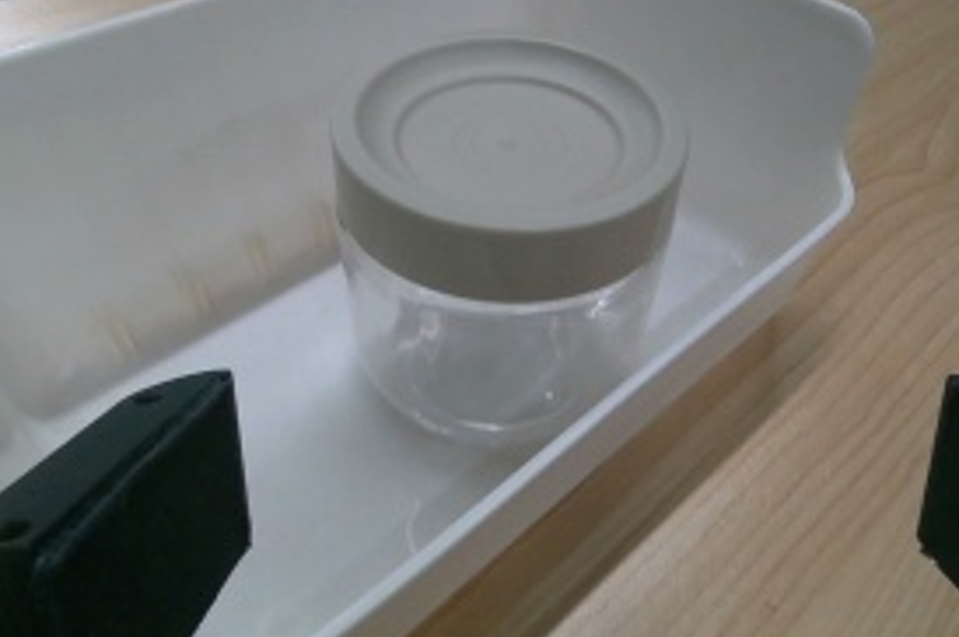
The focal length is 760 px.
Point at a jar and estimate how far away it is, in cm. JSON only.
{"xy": [505, 334], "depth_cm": 16.3}
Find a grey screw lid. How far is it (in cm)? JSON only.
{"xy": [509, 138], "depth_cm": 17.1}
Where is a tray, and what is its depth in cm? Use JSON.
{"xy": [1, 148], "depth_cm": 17.8}
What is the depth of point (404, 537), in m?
0.202
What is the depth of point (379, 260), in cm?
15.8
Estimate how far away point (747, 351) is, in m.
0.250
